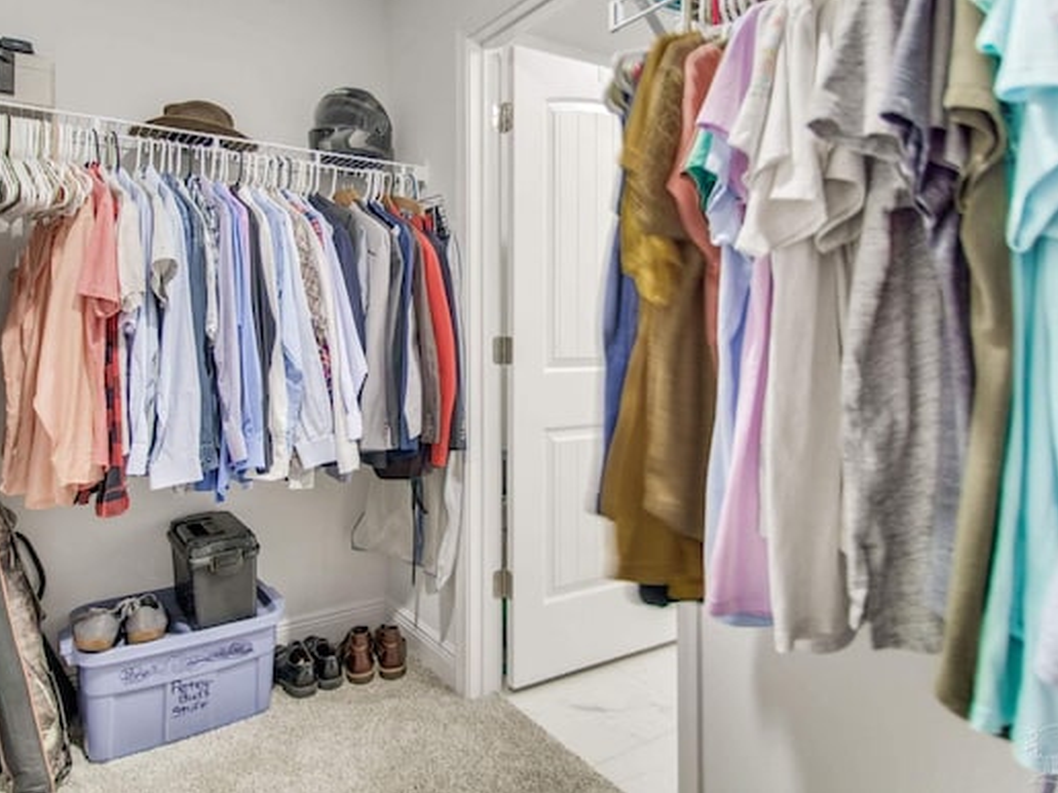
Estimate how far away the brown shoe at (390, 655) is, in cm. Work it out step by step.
Opposite edges: (388, 623), (393, 680)
Actual size across the view ≈ 20.5 cm
Size in pixels = √((393 - 388)² + (680 - 623)²) = 57 px
Focal length ≈ 650 px
Distance = focal length × actual size / size in pixels = 650 × 20.5 / 57 = 233.8 cm
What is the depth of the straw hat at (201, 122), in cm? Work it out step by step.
Opposite edges: (146, 121), (245, 135)
Actual size across the view ≈ 31.6 cm
Size in pixels = √((245 - 146)² + (135 - 121)²) = 100 px
Distance = focal length × actual size / size in pixels = 650 × 31.6 / 100 = 205.4 cm
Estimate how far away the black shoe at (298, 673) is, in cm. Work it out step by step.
Opposite edges: (295, 640), (295, 697)
Actual size across the view ≈ 19.4 cm
Size in pixels = 697 - 640 = 57 px
Distance = focal length × actual size / size in pixels = 650 × 19.4 / 57 = 221.2 cm
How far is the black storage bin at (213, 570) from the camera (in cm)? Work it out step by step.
Opposite edges: (211, 510), (211, 627)
Actual size across the view ≈ 36.8 cm
Size in pixels = 627 - 510 = 117 px
Distance = focal length × actual size / size in pixels = 650 × 36.8 / 117 = 204.4 cm
